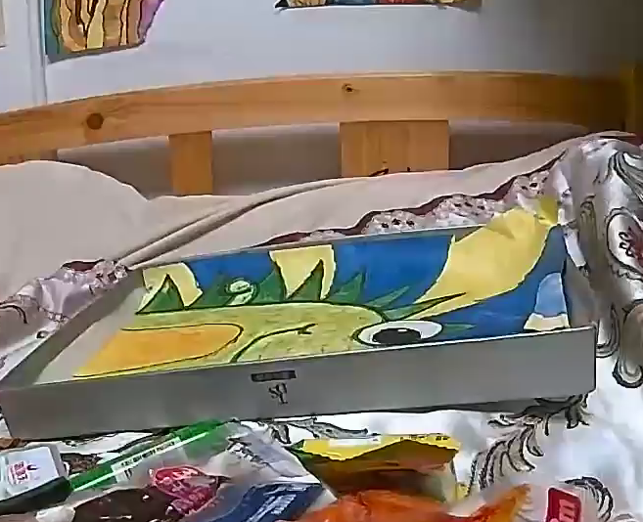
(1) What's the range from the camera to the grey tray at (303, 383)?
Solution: 37.5 cm
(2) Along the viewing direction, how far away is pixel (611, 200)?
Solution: 49.2 cm
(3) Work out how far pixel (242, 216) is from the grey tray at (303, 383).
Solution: 37.6 cm
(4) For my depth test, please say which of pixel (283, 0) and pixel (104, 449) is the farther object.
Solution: pixel (283, 0)
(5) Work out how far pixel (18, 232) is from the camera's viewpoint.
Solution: 72.2 cm
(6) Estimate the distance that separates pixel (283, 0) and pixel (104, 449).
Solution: 61.9 cm
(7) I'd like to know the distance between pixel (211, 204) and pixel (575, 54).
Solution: 47.1 cm
